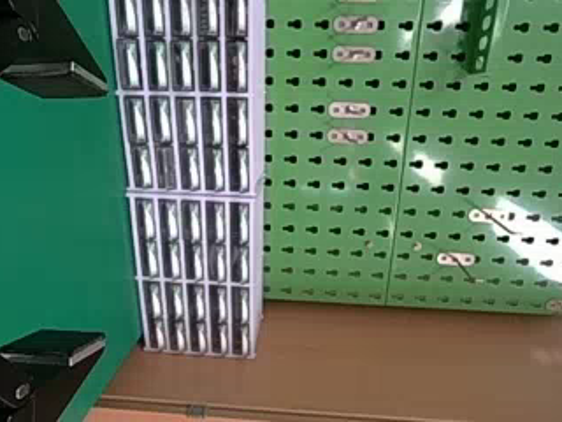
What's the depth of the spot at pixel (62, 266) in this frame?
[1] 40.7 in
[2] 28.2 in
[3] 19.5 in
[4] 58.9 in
[3] 19.5 in

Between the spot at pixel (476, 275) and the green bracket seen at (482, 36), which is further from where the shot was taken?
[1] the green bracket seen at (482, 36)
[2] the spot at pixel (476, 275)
[2] the spot at pixel (476, 275)

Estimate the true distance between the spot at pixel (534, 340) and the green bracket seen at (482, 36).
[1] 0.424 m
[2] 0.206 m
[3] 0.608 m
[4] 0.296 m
[3] 0.608 m

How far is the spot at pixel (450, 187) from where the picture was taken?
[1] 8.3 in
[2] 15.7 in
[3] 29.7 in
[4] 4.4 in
[3] 29.7 in

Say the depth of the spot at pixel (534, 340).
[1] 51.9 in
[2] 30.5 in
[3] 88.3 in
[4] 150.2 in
[2] 30.5 in

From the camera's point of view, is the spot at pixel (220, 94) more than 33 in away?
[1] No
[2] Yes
[1] No

